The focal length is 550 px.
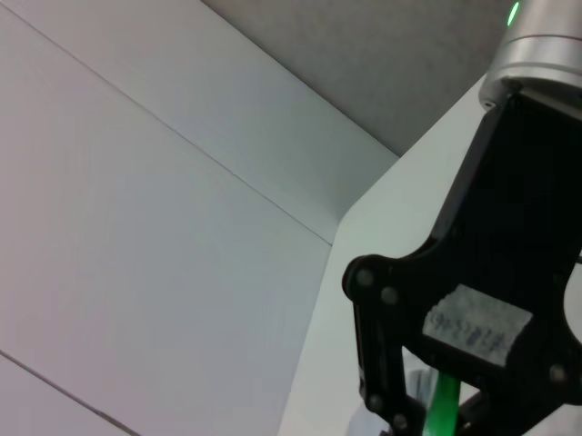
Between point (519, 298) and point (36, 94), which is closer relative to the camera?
point (519, 298)

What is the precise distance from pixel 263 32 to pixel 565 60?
2.727ft

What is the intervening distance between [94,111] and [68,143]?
0.231 feet

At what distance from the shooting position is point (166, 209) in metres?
0.642

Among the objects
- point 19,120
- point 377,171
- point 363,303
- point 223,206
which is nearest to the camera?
point 363,303

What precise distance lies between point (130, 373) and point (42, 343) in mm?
78

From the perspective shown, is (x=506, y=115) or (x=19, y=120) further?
(x=19, y=120)

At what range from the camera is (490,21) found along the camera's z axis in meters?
0.805

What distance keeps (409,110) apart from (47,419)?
2.354 feet

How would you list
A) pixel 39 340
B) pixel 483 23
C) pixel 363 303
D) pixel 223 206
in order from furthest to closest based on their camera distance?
1. pixel 483 23
2. pixel 223 206
3. pixel 39 340
4. pixel 363 303

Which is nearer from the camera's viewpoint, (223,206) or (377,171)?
(223,206)

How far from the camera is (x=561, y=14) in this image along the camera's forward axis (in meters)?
0.147

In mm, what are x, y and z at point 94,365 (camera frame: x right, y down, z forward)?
(-165, 126, 483)

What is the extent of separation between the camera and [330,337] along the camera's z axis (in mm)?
577

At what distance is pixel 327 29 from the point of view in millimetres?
885

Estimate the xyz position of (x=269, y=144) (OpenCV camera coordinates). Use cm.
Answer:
(-2.3, -11.3, 82.6)

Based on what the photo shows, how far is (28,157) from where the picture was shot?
22.97 inches

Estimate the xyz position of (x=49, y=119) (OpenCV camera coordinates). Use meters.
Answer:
(-0.265, -0.114, 0.631)

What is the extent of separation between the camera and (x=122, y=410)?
0.472 metres

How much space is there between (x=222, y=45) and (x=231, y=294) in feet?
1.579

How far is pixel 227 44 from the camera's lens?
36.52 inches

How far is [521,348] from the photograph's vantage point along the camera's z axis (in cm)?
15.3

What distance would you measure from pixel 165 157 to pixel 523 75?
0.588m
